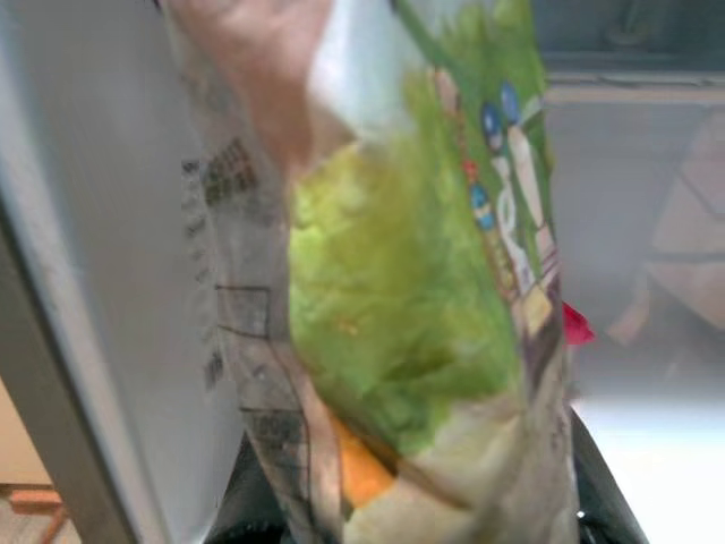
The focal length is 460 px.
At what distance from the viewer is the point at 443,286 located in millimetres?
55

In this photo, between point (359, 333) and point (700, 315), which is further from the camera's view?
point (700, 315)

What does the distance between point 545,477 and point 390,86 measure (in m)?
0.053

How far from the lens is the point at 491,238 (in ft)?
0.198

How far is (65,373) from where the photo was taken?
137mm

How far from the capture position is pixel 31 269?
0.399 ft

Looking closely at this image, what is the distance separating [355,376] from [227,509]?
0.094ft

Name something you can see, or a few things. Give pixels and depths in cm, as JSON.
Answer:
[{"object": "snack bag", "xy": [397, 282], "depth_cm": 5.4}]

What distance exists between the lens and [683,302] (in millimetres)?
335

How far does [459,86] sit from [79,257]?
0.118 metres

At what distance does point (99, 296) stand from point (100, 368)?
0.078 feet

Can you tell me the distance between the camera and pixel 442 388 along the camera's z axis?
5.4 cm

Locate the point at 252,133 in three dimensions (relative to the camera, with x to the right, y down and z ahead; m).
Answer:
(-0.014, -0.017, 0.058)

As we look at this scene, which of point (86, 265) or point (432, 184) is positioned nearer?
point (432, 184)

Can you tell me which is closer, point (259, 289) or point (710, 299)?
point (259, 289)

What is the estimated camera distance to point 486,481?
0.178 feet

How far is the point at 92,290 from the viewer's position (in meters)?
0.136

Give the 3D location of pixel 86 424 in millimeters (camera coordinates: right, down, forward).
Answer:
(-88, 51, 147)
